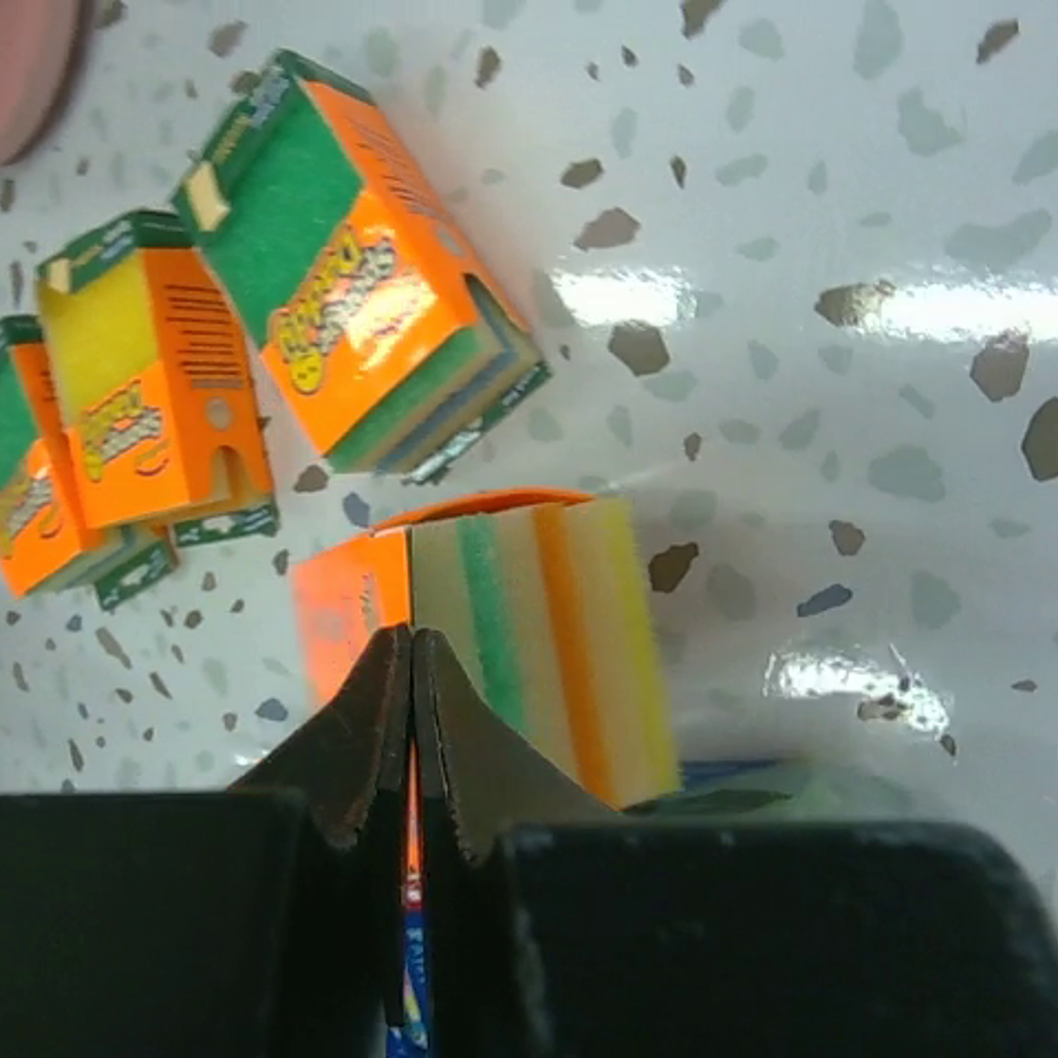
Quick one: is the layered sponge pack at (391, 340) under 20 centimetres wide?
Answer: Yes.
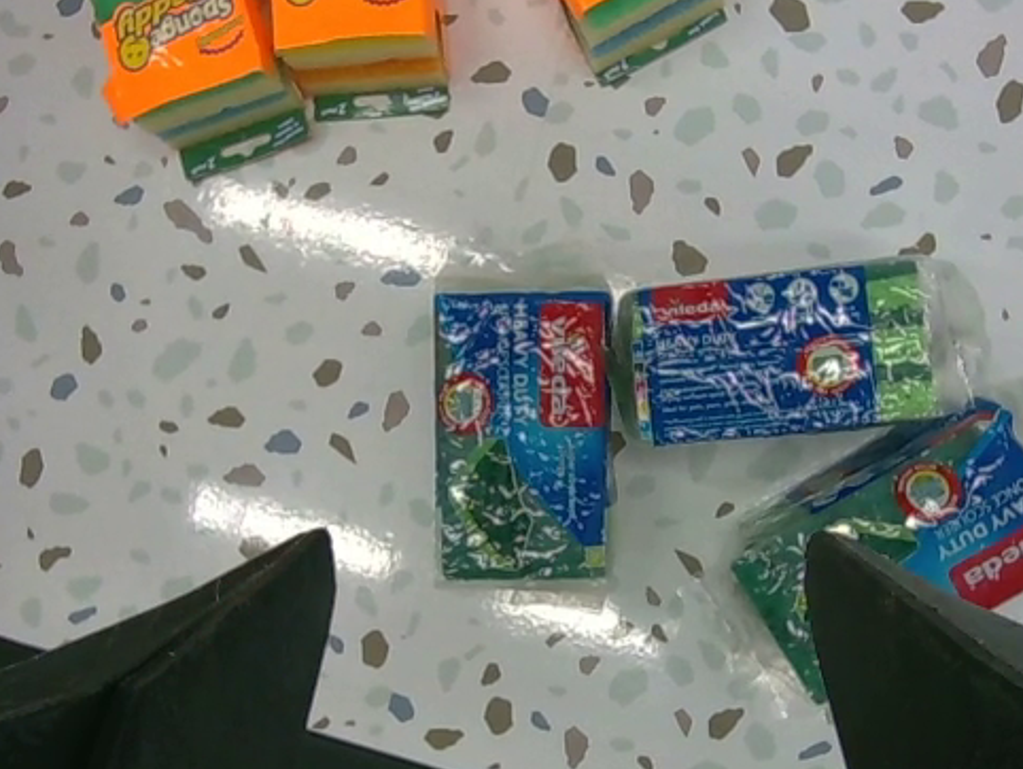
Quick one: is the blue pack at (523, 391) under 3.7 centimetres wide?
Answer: No.
